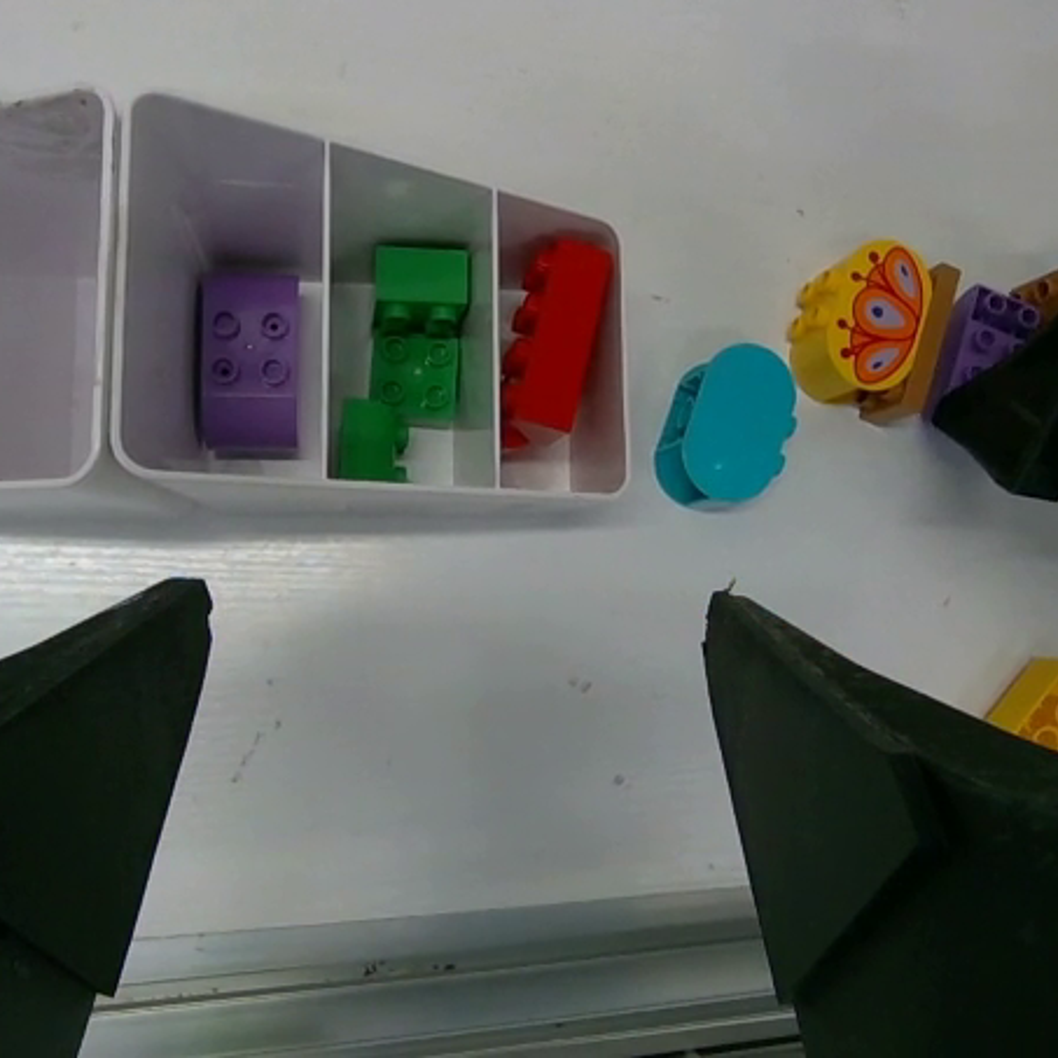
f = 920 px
Should I advise someone starting from the purple lego near (246, 311) to search to the left in the image for the red lego near (568, 276)?
(a) yes
(b) no
Answer:
(b) no
If a hand at the photo's centre retreats from the purple lego near (246, 311), does it go right or left?
(a) right
(b) left
Answer:
(a) right
